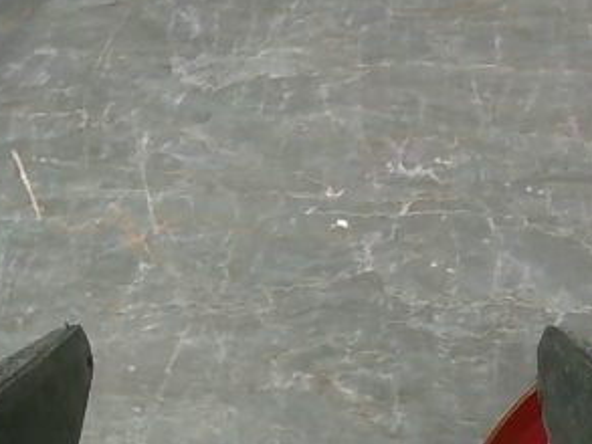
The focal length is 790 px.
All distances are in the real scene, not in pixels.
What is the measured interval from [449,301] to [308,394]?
0.321 feet

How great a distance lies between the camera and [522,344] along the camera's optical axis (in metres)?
0.435

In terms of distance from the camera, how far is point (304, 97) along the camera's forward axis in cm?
55.4

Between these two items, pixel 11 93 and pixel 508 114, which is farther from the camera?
pixel 11 93

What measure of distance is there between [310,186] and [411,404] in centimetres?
15.9

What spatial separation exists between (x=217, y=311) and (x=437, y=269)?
0.445ft

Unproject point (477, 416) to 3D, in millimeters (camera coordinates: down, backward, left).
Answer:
(105, -420, -98)

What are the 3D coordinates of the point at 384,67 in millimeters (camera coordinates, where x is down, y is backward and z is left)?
(-108, -554, -63)

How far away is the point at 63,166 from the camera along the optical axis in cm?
56.5

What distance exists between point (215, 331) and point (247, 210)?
0.278 feet

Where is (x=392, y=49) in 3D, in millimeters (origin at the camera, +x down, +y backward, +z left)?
(-122, -561, -69)

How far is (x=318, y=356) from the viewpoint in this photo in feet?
1.495

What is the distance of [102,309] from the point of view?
50.0cm

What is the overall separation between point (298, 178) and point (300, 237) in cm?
4.4

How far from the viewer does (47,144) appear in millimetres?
579

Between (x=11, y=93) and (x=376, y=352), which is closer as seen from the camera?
(x=376, y=352)

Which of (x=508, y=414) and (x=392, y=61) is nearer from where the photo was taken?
(x=508, y=414)

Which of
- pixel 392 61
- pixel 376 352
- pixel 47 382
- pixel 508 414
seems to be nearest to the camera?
pixel 47 382

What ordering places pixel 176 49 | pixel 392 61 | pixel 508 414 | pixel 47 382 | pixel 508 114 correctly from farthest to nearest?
1. pixel 176 49
2. pixel 392 61
3. pixel 508 114
4. pixel 508 414
5. pixel 47 382

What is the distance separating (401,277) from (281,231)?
0.083m

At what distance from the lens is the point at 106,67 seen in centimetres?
60.6

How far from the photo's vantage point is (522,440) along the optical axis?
40.3 cm

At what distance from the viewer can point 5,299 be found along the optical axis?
51.8cm
